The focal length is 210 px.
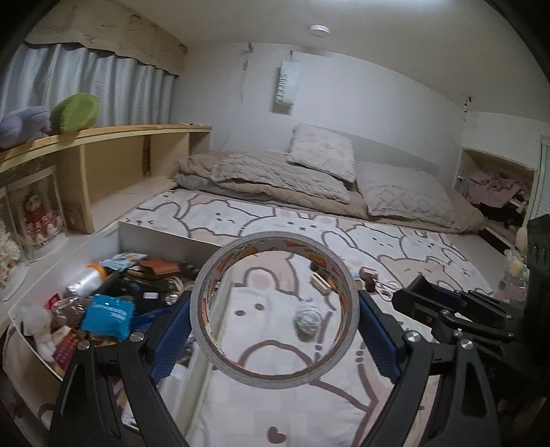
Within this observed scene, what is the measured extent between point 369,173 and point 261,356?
113.6 cm

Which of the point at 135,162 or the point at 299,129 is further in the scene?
the point at 299,129

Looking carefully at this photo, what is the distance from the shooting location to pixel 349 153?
3.550ft

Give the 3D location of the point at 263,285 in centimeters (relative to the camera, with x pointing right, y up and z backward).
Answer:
(-2.1, -11.1, -46.7)

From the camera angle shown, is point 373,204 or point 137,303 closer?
point 137,303

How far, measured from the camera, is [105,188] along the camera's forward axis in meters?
0.69

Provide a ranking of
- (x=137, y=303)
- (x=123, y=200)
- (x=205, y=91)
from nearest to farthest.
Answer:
(x=137, y=303) < (x=123, y=200) < (x=205, y=91)

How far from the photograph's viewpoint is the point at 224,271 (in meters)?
0.12

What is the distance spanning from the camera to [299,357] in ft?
0.98

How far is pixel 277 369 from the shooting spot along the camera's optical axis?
0.899ft

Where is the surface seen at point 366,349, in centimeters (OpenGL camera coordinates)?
(16.9, -20.5, -31.6)

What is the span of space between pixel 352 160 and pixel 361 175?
11.1 cm

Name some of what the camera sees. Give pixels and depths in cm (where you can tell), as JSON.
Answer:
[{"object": "bottle", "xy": [86, 279]}, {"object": "blue packet", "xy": [108, 311], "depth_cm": 19.2}, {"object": "white box", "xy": [161, 237], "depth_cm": 35.4}, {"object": "crumpled white ball", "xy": [307, 317], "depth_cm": 34.2}]

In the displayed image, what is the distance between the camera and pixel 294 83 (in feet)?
3.27

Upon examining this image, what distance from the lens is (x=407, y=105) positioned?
3.412ft

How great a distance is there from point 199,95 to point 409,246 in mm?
1492

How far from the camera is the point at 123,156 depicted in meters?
0.77

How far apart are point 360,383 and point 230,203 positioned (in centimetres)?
77.9
